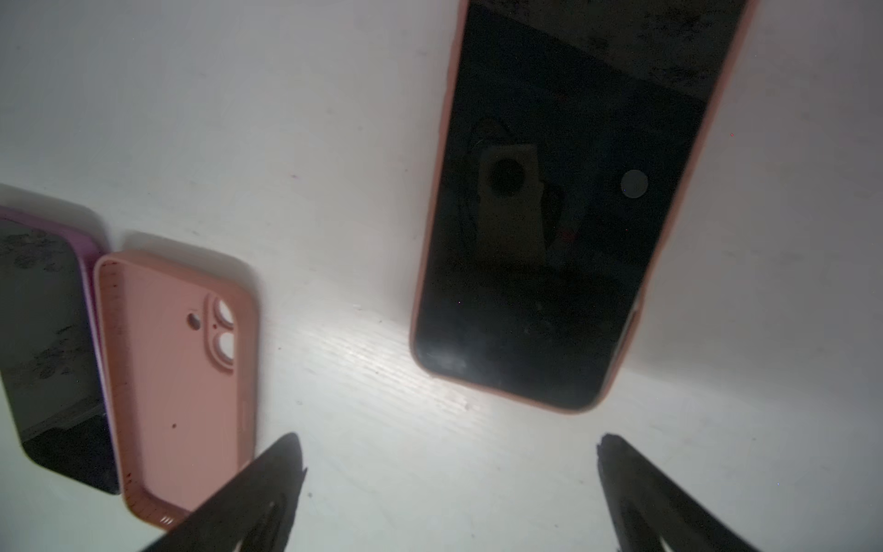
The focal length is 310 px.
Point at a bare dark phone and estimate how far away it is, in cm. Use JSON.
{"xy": [584, 83], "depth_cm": 8.9}
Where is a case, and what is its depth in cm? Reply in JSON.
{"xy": [179, 392], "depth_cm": 15.7}
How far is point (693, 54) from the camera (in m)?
0.084
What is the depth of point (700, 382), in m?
0.116
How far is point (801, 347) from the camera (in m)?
0.107
